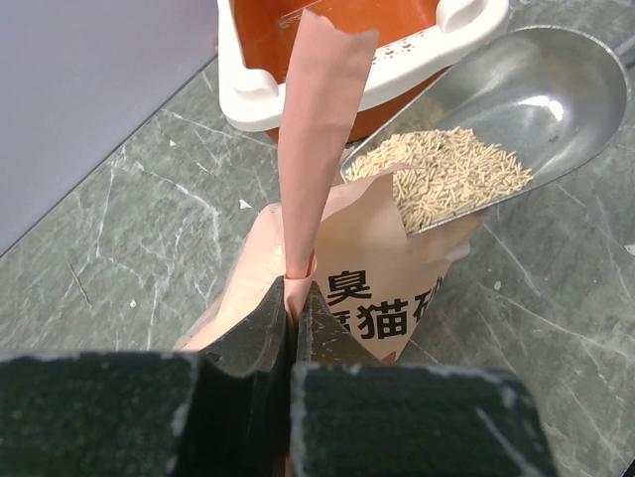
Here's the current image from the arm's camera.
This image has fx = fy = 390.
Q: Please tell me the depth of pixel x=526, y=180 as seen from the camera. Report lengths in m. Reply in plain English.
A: Pixel x=526, y=180 sits about 0.201 meters away.
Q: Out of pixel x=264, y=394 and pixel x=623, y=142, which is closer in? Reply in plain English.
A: Pixel x=264, y=394, I think.
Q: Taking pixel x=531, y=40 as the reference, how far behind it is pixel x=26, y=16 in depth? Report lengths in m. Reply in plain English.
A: 0.300 meters, approximately.
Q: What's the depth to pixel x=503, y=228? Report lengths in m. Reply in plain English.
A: Depth: 0.355 meters.
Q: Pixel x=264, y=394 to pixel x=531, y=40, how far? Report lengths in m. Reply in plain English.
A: Looks like 0.218 meters.
